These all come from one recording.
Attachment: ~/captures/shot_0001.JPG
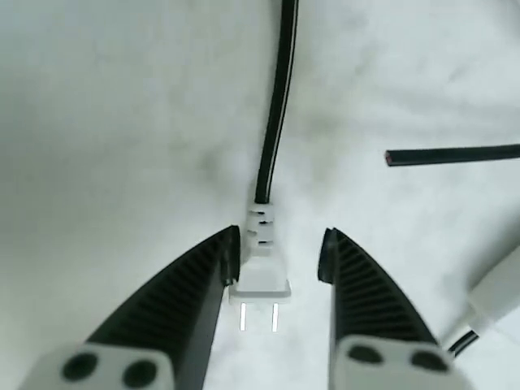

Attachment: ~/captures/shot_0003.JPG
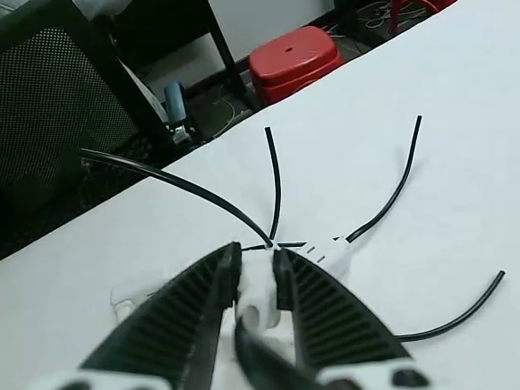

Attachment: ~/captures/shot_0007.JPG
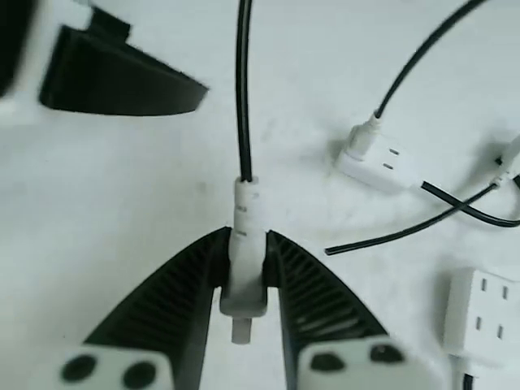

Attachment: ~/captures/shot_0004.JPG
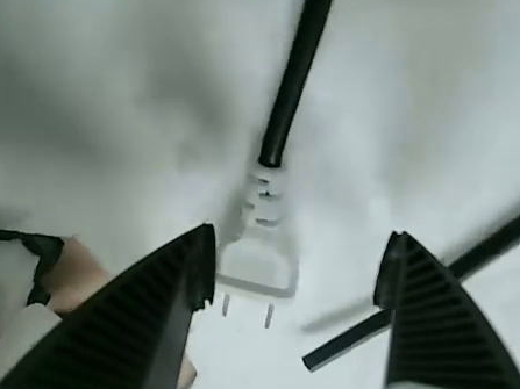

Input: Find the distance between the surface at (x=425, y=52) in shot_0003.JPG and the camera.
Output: 47.8 centimetres
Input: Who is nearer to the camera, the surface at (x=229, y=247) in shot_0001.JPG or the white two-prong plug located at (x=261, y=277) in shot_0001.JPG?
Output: the surface at (x=229, y=247) in shot_0001.JPG
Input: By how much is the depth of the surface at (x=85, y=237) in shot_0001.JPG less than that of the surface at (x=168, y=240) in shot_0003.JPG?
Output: 23.5 centimetres
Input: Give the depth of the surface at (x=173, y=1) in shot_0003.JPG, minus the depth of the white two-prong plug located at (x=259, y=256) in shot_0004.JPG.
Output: 104.5 centimetres
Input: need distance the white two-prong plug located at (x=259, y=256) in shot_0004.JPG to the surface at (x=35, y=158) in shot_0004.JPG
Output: 7.4 centimetres
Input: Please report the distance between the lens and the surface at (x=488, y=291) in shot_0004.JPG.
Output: 16.1 centimetres
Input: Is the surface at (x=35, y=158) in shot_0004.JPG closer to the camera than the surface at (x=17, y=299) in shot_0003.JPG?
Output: yes
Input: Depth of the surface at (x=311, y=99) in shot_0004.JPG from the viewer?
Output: 12.9 centimetres
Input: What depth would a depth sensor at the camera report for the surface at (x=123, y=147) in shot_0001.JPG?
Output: 13.6 centimetres
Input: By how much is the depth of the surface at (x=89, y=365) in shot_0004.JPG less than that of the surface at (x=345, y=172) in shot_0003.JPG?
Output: 28.8 centimetres
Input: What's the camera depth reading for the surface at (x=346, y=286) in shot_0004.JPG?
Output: 16.9 centimetres
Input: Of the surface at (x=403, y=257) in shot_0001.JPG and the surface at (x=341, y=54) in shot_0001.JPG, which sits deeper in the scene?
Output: the surface at (x=403, y=257) in shot_0001.JPG
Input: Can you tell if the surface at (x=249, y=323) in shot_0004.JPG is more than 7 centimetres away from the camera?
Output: yes
